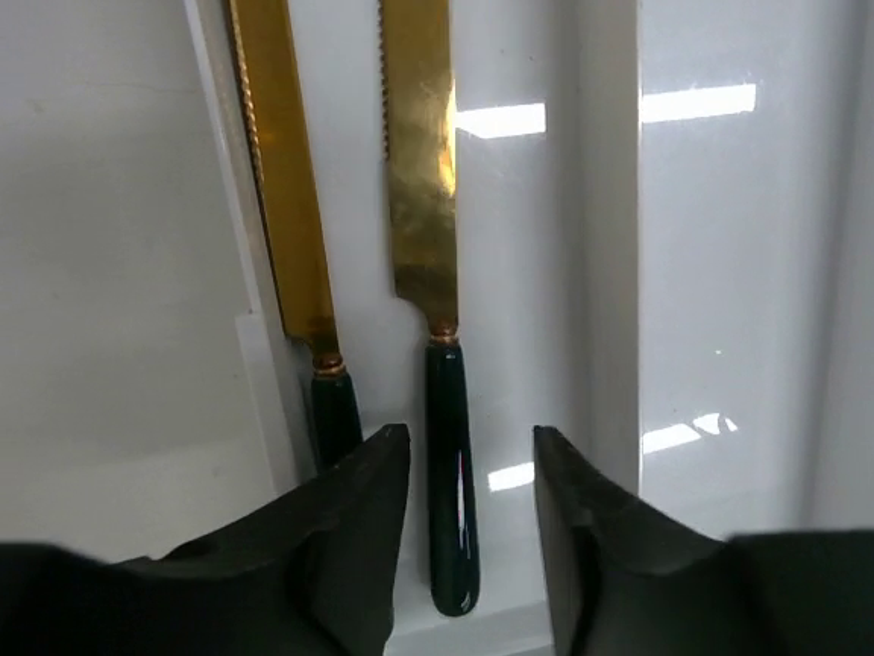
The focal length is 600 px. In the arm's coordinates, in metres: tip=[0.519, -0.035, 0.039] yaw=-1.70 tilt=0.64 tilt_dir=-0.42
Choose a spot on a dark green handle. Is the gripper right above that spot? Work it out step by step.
Dark green handle: pixel (452, 535)
Spot straight below the gripper: (461, 425)
Error right in the image ≈ -0.003 m
Error up in the image ≈ -0.034 m
Image right, in the arm's axes = (cos(yaw), sin(yaw)) = (cos(-1.70), sin(-1.70)) = (-0.129, -0.992)
Image up, in the arm's axes = (-sin(yaw), cos(yaw)) = (0.992, -0.129)
Move = error right × image right + error up × image up = -0.003 × (-0.129, -0.992) + (-0.034) × (0.992, -0.129) = (-0.033, 0.007) m
Goal = tip + move = (0.519, -0.035) + (-0.033, 0.007) = (0.486, -0.028) m
Distance to move = √((-0.033)² + 0.007²) = 0.034 m
Lined up (within 0.02 m)? 0.034 ≥ 0.02, so no
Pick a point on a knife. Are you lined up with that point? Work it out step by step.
Knife: pixel (267, 76)
Spot straight below the gripper: (461, 425)
Error right in the image ≈ -0.040 m
Error up in the image ≈ 0.084 m
Image right, in the arm's axes = (cos(yaw), sin(yaw)) = (cos(-1.70), sin(-1.70)) = (-0.129, -0.992)
Image up, in the arm's axes = (-sin(yaw), cos(yaw)) = (0.992, -0.129)
Move = error right × image right + error up × image up = -0.040 × (-0.129, -0.992) + 0.084 × (0.992, -0.129) = (0.088, 0.029) m
Goal = tip + move = (0.519, -0.035) + (0.088, 0.029) = (0.607, -0.006) m
Distance to move = √(0.088² + 0.029²) = 0.093 m
Lined up (within 0.02 m)? 0.093 ≥ 0.02, so no
